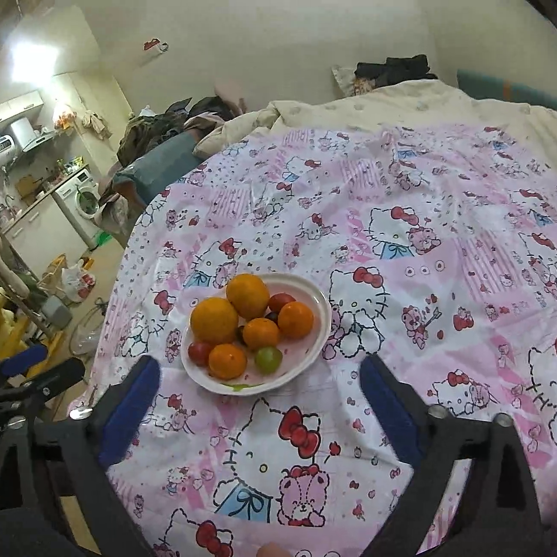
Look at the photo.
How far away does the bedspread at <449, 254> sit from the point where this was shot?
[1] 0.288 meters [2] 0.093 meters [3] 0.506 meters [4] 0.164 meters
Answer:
1
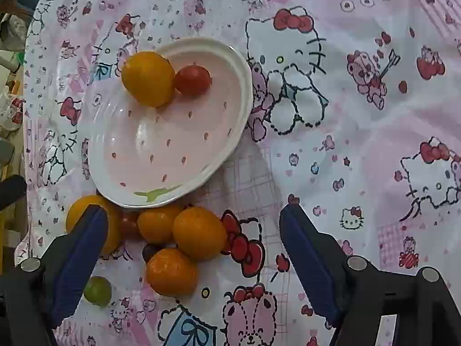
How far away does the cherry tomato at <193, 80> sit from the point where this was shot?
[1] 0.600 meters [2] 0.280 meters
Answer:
2
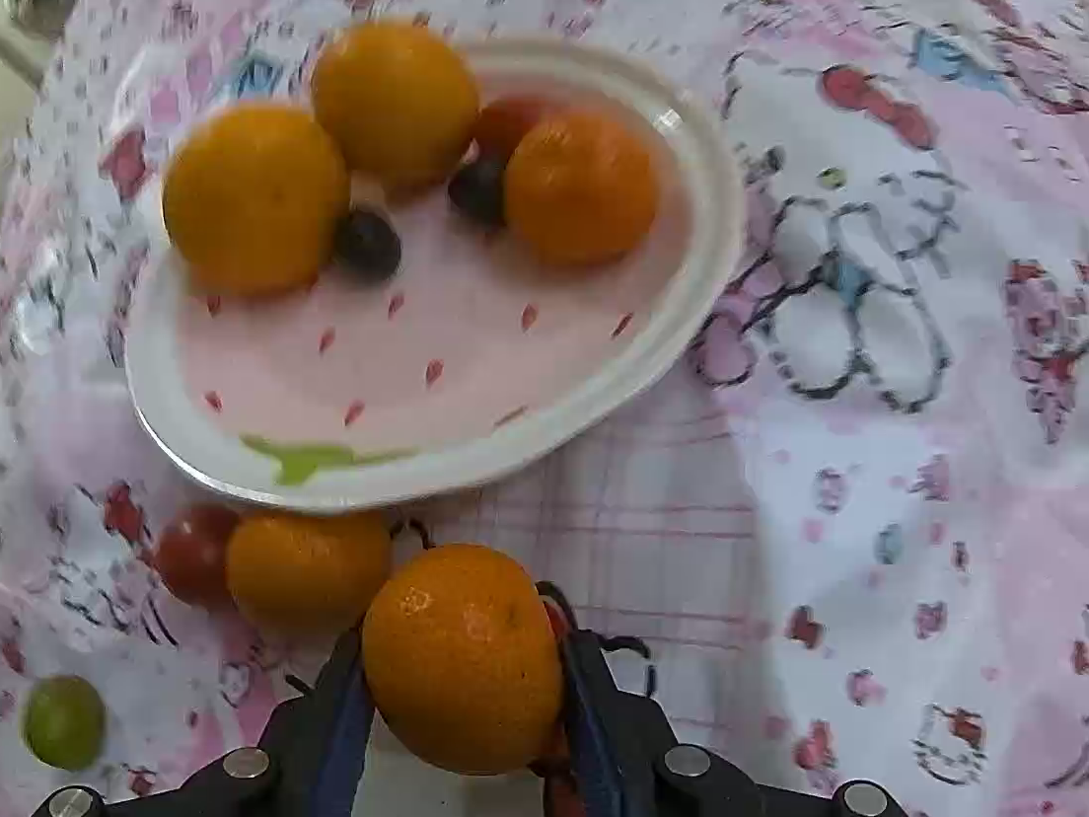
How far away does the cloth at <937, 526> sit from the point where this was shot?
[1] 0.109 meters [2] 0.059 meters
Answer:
1
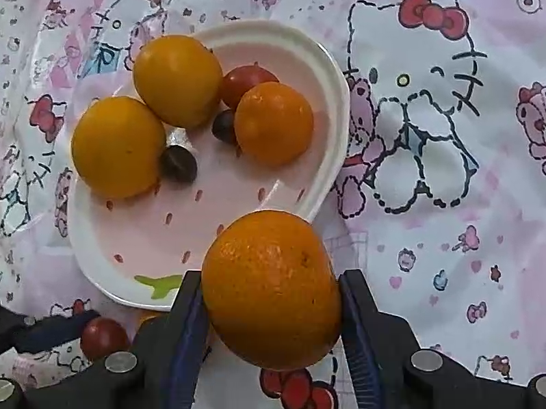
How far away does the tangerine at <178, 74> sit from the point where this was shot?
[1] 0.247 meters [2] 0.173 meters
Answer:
1
